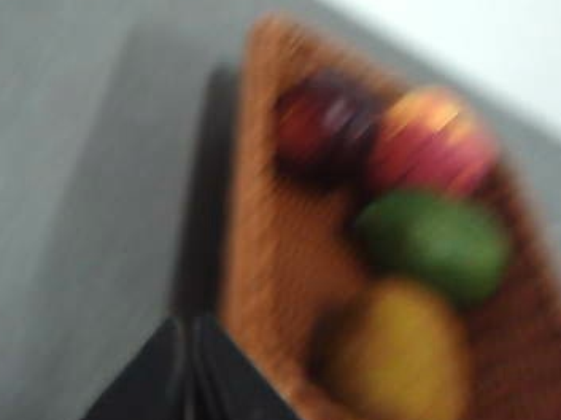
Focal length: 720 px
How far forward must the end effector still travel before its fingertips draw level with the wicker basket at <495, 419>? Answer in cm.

17.4

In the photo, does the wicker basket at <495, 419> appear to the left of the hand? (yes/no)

no

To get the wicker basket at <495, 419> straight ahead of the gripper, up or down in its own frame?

down

